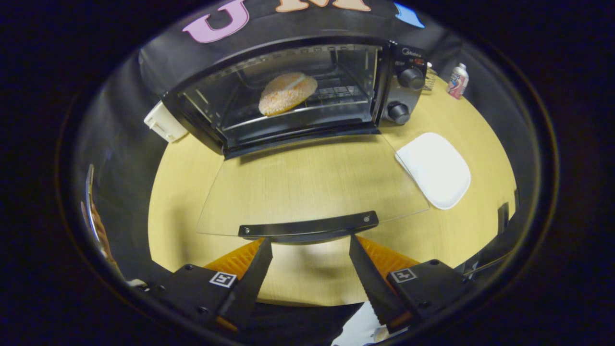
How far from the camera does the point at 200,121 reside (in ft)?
0.559

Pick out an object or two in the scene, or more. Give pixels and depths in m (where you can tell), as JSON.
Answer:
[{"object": "dark door handle", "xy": [308, 227]}, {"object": "small bottle", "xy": [458, 80]}, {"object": "white plate", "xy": [435, 168], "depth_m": 0.206}, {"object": "wire rack", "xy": [336, 93]}, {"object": "glass door", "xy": [307, 185]}, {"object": "toaster oven", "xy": [288, 91], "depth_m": 0.172}]

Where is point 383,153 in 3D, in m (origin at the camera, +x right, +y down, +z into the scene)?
(0.117, -0.050, 0.237)

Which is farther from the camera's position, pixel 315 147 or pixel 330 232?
pixel 315 147

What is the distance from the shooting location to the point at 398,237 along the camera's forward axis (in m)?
0.181

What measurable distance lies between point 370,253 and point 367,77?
0.244m

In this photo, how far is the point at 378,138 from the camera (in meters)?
0.249

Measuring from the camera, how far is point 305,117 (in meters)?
0.219

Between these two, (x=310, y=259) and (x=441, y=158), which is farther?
(x=441, y=158)

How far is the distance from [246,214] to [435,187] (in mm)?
303

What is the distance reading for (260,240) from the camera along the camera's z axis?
0.135 metres

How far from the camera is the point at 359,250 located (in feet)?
0.375

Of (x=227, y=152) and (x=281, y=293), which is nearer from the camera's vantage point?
(x=281, y=293)

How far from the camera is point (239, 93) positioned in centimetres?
27.7

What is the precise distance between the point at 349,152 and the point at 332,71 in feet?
0.882

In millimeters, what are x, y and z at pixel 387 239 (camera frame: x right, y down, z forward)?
(104, 93, 183)

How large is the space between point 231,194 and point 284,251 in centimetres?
13.7

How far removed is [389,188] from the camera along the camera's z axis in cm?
21.2
